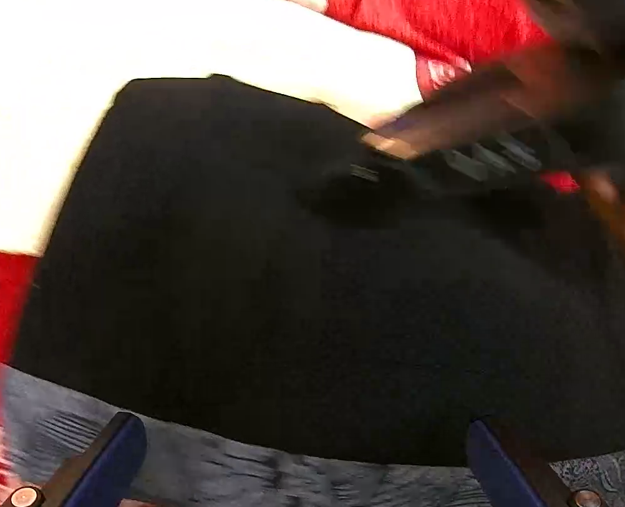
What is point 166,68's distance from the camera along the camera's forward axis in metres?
0.25

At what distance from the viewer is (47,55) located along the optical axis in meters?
0.23

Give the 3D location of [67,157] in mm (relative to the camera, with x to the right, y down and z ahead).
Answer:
(-141, -60, 187)

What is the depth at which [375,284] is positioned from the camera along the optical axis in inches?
6.27

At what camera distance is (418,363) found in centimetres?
15.1

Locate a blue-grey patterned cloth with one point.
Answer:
(276, 485)

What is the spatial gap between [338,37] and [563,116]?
33.1 cm

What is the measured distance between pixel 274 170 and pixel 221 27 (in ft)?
0.75

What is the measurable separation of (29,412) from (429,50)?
0.49 meters

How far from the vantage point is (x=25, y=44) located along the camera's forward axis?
0.774ft

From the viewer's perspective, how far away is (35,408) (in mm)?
103

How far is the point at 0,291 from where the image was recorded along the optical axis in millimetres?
143

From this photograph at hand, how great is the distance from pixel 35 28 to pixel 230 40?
0.649 ft

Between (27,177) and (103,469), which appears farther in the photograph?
(27,177)

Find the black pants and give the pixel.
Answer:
(314,286)

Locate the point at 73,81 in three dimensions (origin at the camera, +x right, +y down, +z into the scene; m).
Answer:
(-0.170, -0.133, 0.223)

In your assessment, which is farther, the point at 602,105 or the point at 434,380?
the point at 434,380

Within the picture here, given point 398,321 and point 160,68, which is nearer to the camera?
point 398,321

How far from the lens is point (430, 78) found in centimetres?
36.5
